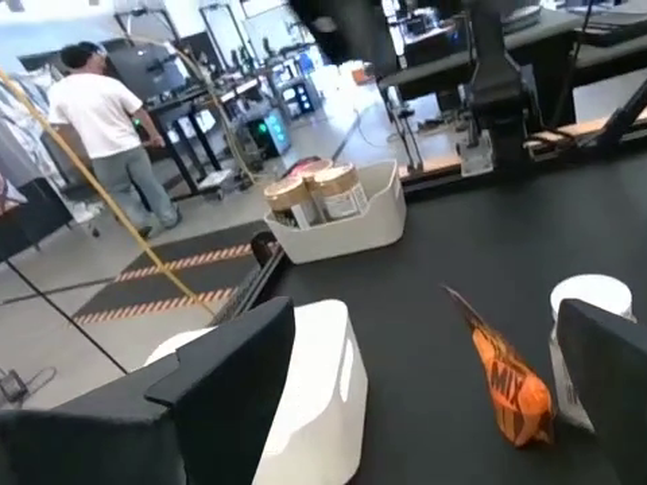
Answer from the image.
### Is the orange sachet @ (515, 385) less than 0.3 m from the gripper's fingertips?
Yes

